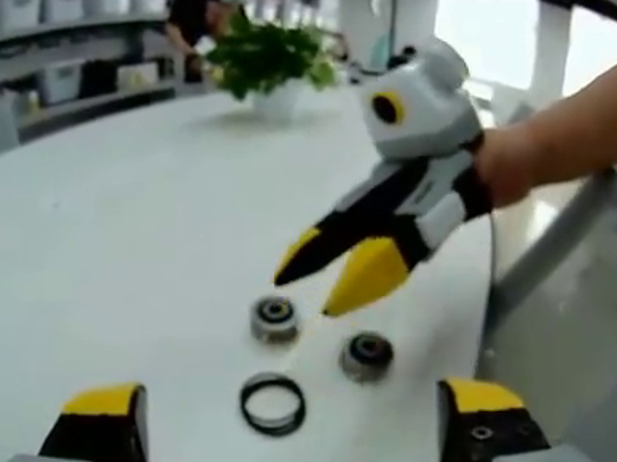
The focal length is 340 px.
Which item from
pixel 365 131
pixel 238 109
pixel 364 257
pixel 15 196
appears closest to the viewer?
pixel 364 257

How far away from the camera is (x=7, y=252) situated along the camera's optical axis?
32.2cm

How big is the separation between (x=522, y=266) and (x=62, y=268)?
0.516 meters

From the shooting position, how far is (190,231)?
1.319 ft

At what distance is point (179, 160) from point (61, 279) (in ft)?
1.230

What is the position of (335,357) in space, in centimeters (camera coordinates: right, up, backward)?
(2.3, -10.1, -25.8)

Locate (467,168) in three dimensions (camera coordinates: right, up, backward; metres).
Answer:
(0.104, 0.041, -0.202)

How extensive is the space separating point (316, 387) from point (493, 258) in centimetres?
29.7

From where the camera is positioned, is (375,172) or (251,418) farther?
(375,172)

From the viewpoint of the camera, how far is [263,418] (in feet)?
0.675

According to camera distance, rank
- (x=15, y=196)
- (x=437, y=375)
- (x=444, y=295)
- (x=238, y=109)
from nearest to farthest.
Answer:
(x=437, y=375), (x=444, y=295), (x=15, y=196), (x=238, y=109)

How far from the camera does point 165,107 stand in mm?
1092

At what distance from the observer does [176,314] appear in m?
0.283

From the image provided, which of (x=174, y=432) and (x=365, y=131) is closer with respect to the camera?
(x=174, y=432)

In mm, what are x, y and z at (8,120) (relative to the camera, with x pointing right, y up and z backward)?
(-986, 371, -750)

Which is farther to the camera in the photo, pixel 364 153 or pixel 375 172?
pixel 364 153

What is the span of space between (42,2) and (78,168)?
175.1 cm

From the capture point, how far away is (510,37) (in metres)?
3.803

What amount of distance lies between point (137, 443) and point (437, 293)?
31.5 centimetres

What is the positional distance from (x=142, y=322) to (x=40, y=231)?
0.264m

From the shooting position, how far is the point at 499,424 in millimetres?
72

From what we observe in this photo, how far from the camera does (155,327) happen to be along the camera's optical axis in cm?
26.7

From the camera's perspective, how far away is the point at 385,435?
0.653ft
